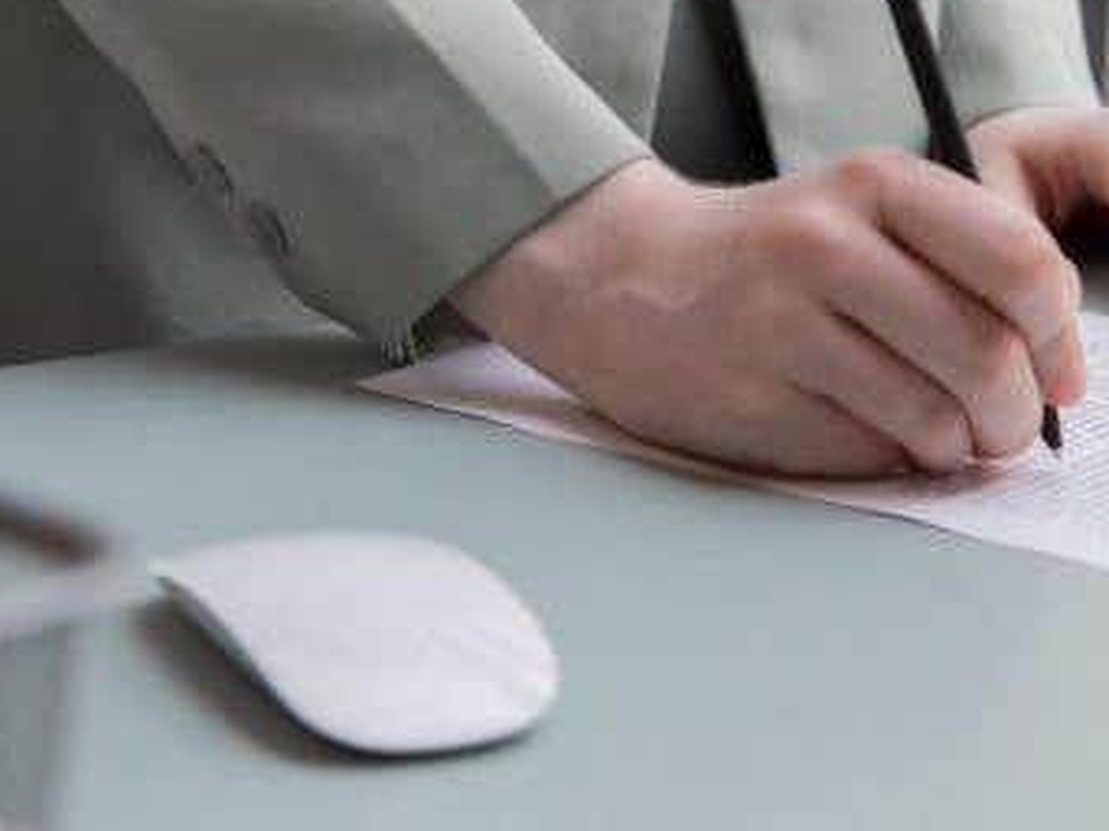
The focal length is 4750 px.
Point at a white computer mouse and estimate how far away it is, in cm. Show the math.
Pixel: (373, 637)
Edges: (158, 571), (556, 692)
Size in pixels = √((556 − 158)² + (692 − 571)²) = 416 px
True size ≈ 8.3 cm
Distance from the camera = focal length × true size ÷ size in pixels = 4750 × 8.3 ÷ 416 = 94.8 cm
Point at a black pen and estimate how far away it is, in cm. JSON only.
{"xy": [937, 96], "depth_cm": 116.9}
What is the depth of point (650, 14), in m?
1.334
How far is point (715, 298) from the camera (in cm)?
113.6
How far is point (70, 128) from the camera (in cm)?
130.7
